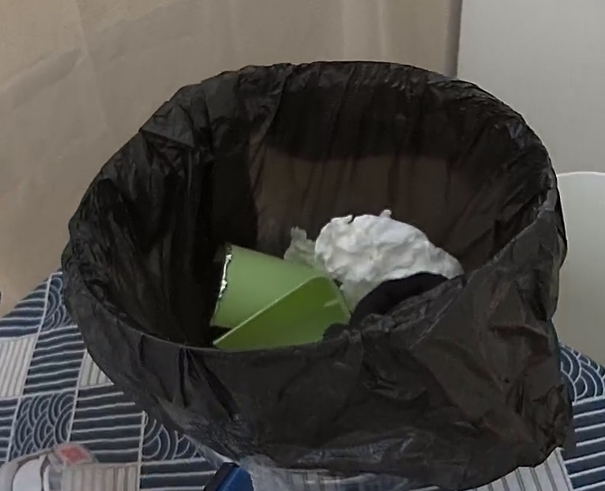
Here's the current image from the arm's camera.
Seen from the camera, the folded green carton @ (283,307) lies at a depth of 11.9 in.
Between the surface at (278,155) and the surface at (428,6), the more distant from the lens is the surface at (428,6).
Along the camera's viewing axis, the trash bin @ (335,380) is 5.9 in out.
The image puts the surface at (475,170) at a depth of 11.1 in.
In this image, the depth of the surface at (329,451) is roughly 7.0 in.
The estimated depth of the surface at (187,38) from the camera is 28.5 in.
